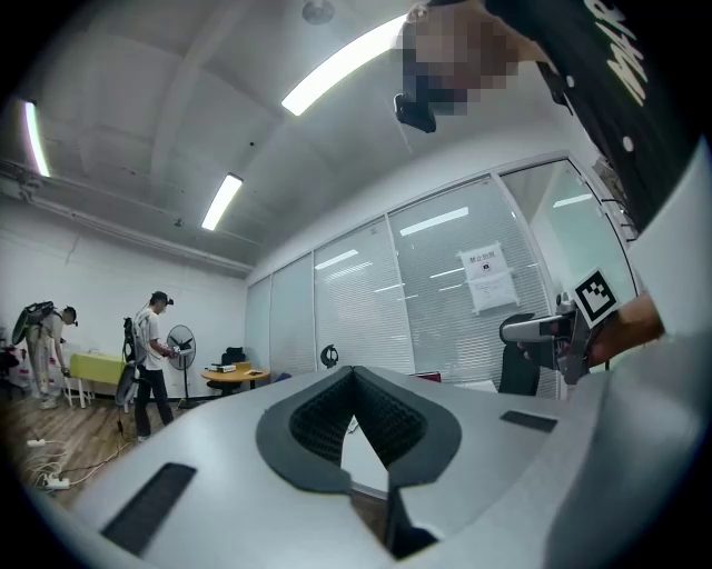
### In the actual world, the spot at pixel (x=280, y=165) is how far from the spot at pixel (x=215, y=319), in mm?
It's about 3048 mm.

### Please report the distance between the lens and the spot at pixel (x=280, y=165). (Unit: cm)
Around 208.1 cm.

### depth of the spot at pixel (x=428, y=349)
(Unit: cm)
Maybe 116.4 cm.

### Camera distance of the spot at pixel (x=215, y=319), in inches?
The depth is 107.8 in.

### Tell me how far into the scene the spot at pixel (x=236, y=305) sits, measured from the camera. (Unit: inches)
It's roughly 124.1 in from the lens.

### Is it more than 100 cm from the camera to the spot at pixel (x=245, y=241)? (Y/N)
Y

